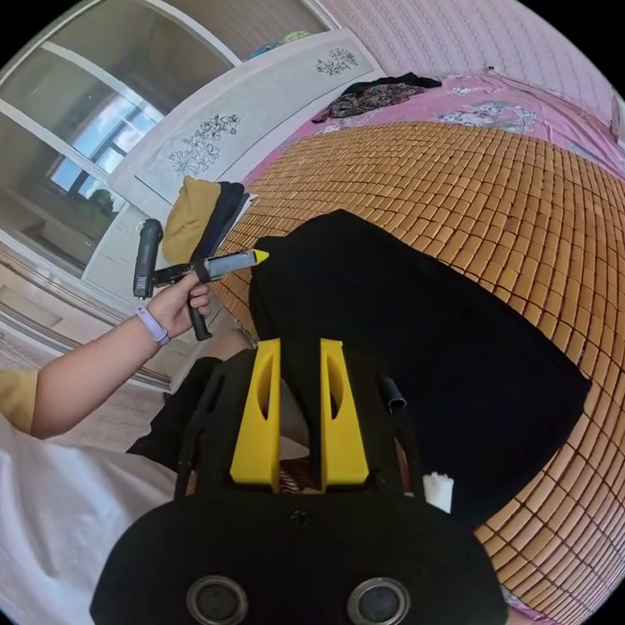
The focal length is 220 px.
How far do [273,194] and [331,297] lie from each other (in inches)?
23.98

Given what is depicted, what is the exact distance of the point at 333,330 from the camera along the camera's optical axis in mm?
341

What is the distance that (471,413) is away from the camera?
0.657ft

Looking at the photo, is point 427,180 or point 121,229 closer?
point 427,180

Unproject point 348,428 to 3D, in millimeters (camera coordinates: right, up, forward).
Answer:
(12, -38, 68)

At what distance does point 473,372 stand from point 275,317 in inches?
12.77

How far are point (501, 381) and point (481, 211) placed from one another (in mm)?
310

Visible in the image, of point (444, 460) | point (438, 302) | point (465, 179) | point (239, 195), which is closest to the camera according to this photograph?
point (444, 460)

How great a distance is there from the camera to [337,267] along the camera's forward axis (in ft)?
1.286

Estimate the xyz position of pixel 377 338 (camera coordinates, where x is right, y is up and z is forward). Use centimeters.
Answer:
(9.0, -3.5, 30.4)

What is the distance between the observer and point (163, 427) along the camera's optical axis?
0.304 metres

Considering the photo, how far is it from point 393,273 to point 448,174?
0.326 metres

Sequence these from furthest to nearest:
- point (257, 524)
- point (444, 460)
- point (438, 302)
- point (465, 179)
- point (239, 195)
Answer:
point (239, 195) → point (465, 179) → point (438, 302) → point (444, 460) → point (257, 524)

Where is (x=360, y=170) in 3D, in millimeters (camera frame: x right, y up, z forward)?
(136, 404, 568)

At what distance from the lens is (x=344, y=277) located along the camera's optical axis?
0.375 meters

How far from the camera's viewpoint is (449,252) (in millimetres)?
324

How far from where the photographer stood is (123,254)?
0.987 meters

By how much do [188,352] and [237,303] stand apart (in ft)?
4.364

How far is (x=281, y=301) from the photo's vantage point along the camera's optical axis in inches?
16.34

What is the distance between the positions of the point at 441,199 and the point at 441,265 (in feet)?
0.619

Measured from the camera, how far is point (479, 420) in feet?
0.629

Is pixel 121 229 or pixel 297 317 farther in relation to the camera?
pixel 121 229

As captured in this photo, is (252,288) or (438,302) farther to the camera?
(252,288)
